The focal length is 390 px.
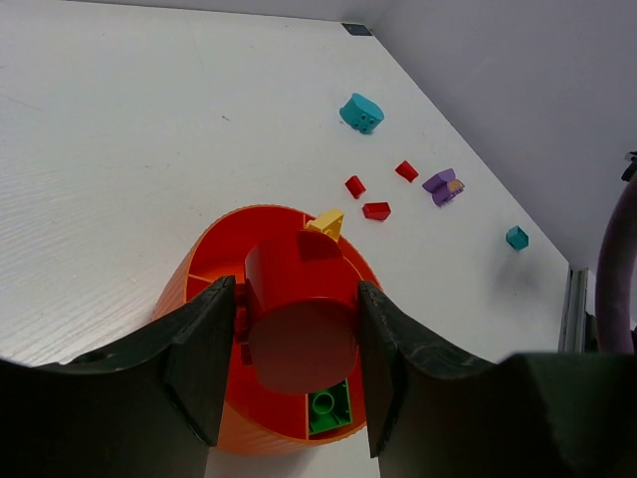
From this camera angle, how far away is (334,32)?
747 millimetres

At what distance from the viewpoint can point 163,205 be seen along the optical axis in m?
0.330

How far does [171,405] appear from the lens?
0.078m

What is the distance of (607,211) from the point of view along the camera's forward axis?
82.2 centimetres

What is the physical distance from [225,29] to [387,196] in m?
0.318

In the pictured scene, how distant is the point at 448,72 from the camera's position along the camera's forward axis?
88.3 centimetres

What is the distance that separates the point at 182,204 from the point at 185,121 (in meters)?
0.105

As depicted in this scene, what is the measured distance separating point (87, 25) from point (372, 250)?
14.99 inches

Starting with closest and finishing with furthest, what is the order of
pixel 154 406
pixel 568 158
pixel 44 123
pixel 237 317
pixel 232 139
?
pixel 154 406, pixel 237 317, pixel 44 123, pixel 232 139, pixel 568 158

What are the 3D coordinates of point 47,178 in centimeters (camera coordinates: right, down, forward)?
(-19.4, -4.7, 28.5)

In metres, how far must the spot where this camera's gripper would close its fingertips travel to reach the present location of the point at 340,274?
0.024

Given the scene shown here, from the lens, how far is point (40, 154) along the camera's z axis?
29.0 cm

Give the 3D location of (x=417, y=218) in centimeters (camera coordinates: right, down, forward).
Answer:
(15.3, -3.5, 56.3)

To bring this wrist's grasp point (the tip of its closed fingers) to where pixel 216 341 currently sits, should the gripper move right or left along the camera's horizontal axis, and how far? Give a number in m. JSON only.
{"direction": "left", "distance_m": 0.022}

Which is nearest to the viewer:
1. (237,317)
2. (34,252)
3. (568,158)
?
(237,317)

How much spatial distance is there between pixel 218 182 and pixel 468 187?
52.4cm

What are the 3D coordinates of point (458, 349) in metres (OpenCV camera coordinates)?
(0.031, 0.022, 0.081)

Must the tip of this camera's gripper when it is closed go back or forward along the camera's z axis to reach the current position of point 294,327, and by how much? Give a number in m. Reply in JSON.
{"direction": "back", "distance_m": 0.023}

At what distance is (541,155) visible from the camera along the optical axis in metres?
0.846

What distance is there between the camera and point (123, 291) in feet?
0.903

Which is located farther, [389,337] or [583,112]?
[583,112]

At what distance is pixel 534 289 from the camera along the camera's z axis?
0.670 metres

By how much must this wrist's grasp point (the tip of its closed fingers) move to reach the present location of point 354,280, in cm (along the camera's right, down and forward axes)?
(2.1, -0.4, -1.1)

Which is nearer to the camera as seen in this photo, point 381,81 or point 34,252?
point 34,252

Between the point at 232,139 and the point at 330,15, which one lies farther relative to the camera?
the point at 330,15

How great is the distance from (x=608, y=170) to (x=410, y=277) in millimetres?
612

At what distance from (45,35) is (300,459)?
1.384 feet
